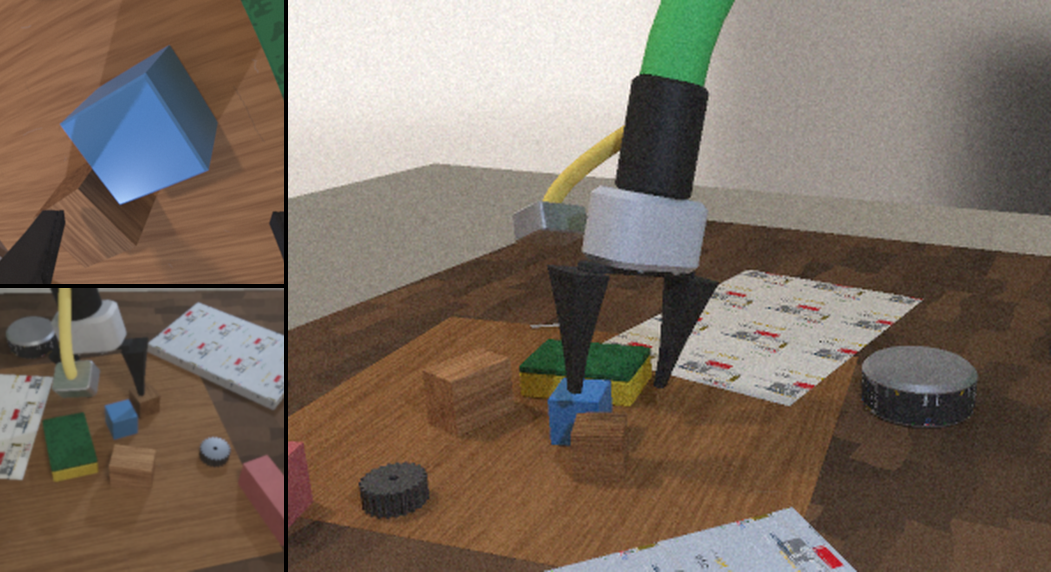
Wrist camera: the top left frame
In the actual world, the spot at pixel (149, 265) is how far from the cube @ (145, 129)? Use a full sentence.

The estimated distance from the cube @ (145, 129) to the spot at pixel (149, 265) is 4.6 inches.

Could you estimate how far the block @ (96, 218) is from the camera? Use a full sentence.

The distance between the lens and the block @ (96, 218) is 5.5 inches.

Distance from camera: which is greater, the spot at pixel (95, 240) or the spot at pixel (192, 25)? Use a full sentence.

In terms of distance to the camera, between the spot at pixel (95, 240) and the spot at pixel (192, 25) the larger belongs to the spot at pixel (95, 240).

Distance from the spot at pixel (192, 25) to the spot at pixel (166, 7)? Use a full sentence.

Going straight from the spot at pixel (166, 7) to the spot at pixel (192, 25) covers 0.5 inches.

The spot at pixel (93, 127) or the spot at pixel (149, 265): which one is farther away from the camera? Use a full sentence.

Ranking the spot at pixel (93, 127) and the spot at pixel (149, 265) by depth, the farther comes out as the spot at pixel (149, 265).

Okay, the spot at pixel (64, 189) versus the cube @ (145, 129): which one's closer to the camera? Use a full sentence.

The spot at pixel (64, 189) and the cube @ (145, 129) differ in depth, and the closer of them is the cube @ (145, 129).

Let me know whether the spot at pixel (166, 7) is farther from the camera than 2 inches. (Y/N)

Y

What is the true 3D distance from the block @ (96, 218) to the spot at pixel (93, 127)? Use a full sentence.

As the crow flies, the block @ (96, 218) to the spot at pixel (93, 127) is 1.7 inches.

